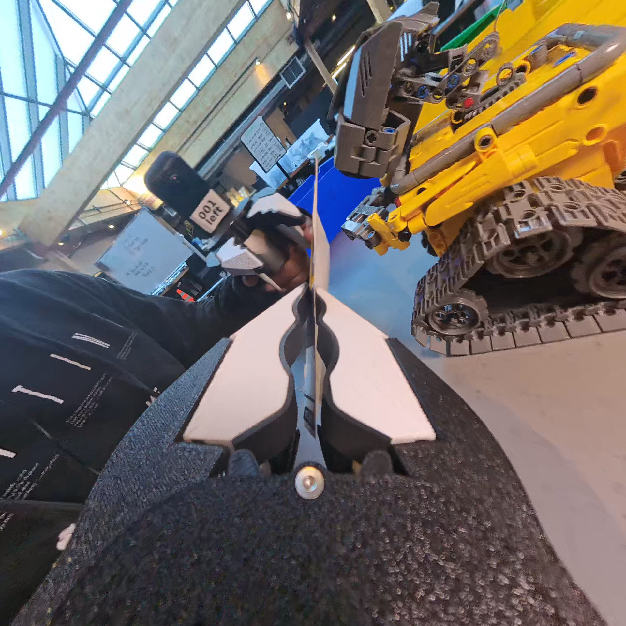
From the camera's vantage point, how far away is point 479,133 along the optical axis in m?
0.115

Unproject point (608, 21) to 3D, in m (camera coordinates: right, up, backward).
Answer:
(0.267, 0.263, -0.237)

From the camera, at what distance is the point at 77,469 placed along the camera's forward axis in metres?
0.209

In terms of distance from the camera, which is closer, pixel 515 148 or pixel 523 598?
pixel 523 598

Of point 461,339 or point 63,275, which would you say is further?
point 63,275

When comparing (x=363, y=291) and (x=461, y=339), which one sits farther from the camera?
(x=363, y=291)

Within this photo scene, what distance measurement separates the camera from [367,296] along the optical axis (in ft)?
1.018

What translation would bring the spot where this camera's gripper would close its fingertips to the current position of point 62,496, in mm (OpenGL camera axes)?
(-185, -150, -41)

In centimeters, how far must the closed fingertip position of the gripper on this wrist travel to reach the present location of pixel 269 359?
7.4

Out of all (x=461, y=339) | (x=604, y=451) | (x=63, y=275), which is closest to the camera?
(x=604, y=451)

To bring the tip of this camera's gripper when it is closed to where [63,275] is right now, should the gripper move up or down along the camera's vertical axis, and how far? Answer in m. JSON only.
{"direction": "up", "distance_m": 0.036}

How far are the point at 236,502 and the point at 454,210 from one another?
14.4 cm

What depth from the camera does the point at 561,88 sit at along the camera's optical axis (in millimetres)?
102

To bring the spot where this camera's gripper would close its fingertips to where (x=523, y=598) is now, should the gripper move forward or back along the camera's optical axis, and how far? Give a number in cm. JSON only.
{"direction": "back", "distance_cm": 11.4}

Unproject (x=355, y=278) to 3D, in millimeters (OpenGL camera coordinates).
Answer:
(59, 48, -366)

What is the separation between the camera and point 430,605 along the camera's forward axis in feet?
0.125

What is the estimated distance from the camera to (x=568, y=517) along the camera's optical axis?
10.3 cm

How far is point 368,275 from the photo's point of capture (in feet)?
1.124

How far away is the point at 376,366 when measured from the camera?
0.275 feet

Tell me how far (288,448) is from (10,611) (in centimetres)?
17.8

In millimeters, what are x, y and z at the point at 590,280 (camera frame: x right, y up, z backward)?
(138, 16, -131)

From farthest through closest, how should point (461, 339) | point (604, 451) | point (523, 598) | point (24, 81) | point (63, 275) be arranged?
1. point (24, 81)
2. point (63, 275)
3. point (461, 339)
4. point (604, 451)
5. point (523, 598)

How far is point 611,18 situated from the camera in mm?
236

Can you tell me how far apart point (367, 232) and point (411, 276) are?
12.3cm

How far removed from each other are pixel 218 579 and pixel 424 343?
0.564 feet

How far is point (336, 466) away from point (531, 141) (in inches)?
8.17

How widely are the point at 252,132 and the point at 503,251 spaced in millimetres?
2464
